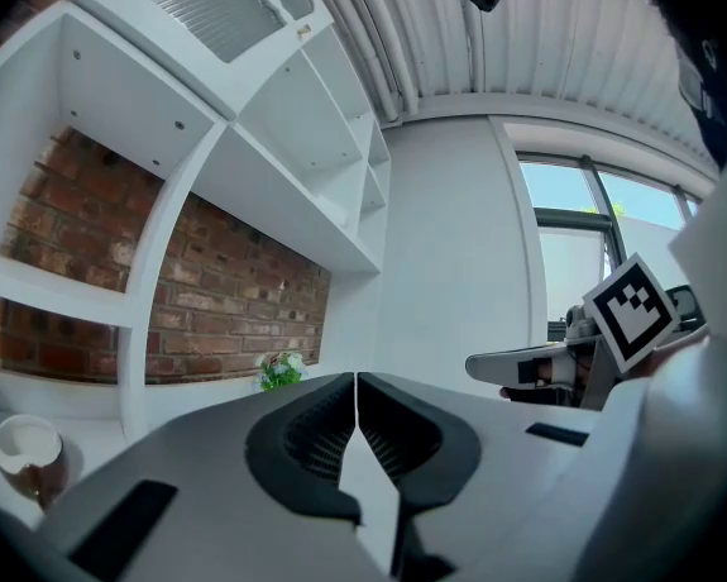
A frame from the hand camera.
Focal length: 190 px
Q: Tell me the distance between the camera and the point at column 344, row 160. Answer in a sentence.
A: From the lens, the point at column 344, row 160 is about 57 centimeters away.
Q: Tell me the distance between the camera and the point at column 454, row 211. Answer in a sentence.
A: From the lens, the point at column 454, row 211 is about 100 centimeters away.
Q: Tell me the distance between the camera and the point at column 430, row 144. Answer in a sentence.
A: From the lens, the point at column 430, row 144 is about 115 centimeters away.
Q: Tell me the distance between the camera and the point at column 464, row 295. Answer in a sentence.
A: From the lens, the point at column 464, row 295 is about 90 centimeters away.
